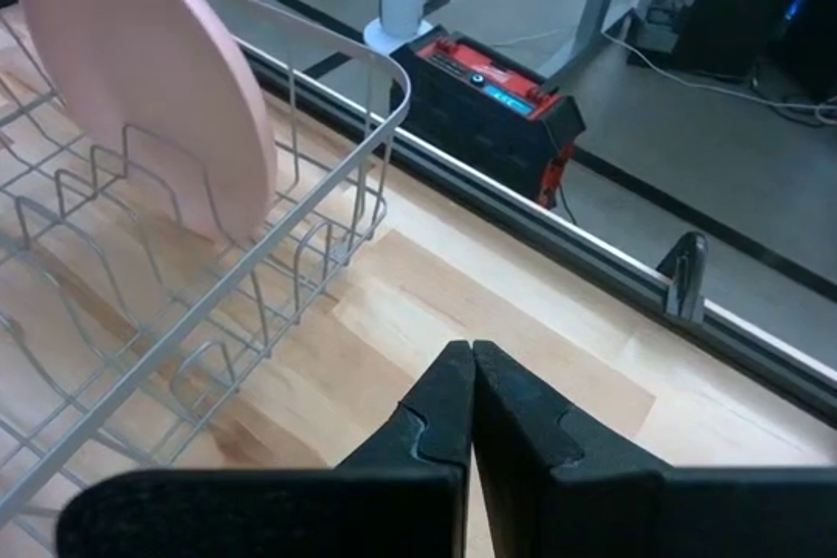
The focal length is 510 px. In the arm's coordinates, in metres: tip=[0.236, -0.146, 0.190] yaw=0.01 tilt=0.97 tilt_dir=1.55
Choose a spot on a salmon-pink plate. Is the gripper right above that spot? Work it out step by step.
Salmon-pink plate: pixel (160, 107)
Spot straight below the gripper: (438, 521)
Gap right in the image ≈ -0.162 m
Gap up in the image ≈ 0.191 m
Image right, in the arm's axes = (cos(yaw), sin(yaw)) = (cos(0.01), sin(0.01)) = (1.000, 0.010)
Image up, in the arm's axes = (-sin(yaw), cos(yaw)) = (-0.010, 1.000)
Move = gap right × image right + gap up × image up = -0.162 × (1.000, 0.010) + 0.191 × (-0.010, 1.000) = (-0.164, 0.189) m
Target = tip + move = (0.236, -0.146) + (-0.164, 0.189) = (0.072, 0.043) m
Distance to move = √((-0.164)² + 0.189²) = 0.250 m
Lined up (within 0.02 m)? 0.250 ≥ 0.02, so no
